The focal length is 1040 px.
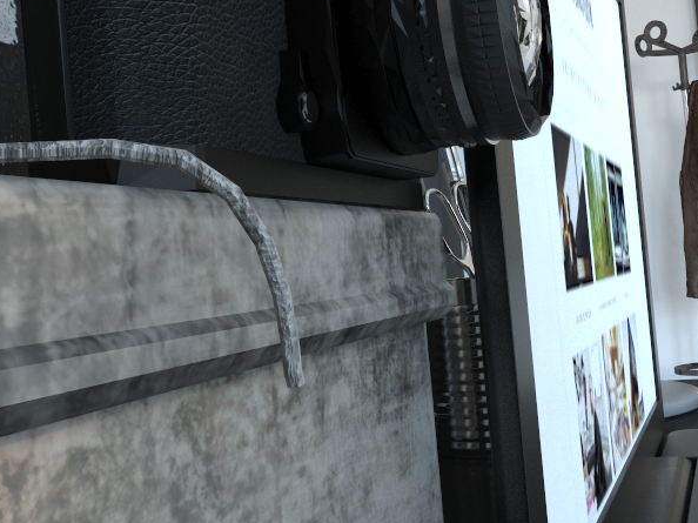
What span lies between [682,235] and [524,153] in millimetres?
3948

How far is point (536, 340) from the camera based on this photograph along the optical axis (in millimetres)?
292

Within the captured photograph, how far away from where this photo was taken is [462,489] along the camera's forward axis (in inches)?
25.4

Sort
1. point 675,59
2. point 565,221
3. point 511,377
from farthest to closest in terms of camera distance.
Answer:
point 675,59
point 565,221
point 511,377

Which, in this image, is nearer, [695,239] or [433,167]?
[433,167]

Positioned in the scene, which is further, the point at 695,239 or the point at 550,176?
the point at 695,239

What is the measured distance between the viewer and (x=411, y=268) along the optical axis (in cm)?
22

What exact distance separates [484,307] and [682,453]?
38 centimetres

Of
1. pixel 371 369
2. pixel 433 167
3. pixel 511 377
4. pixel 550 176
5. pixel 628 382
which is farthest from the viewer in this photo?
pixel 628 382

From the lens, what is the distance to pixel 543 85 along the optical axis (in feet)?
0.70

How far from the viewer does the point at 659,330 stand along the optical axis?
13.4ft

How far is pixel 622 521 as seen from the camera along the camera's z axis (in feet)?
1.37

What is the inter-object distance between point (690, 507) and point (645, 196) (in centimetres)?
378

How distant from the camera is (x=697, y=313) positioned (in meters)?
4.03

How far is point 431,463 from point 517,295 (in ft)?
0.17

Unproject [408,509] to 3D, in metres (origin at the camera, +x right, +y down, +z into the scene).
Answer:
(0.01, 0.05, 0.22)

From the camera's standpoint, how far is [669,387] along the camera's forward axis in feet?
2.95

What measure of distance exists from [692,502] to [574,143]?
185mm

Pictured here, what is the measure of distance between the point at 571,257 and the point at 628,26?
398 centimetres

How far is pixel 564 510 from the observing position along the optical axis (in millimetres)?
309

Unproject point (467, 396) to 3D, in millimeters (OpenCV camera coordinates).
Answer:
(84, 96, 742)

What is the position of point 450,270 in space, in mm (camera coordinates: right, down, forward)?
(165, 15, 1693)

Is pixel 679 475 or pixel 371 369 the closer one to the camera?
pixel 371 369
